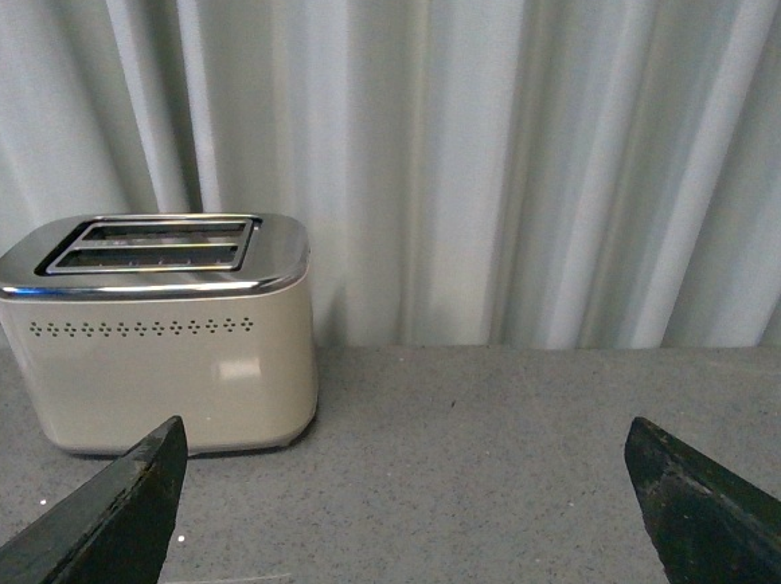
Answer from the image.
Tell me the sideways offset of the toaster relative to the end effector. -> left 17 centimeters
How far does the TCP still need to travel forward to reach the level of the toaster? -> approx. 27 centimeters
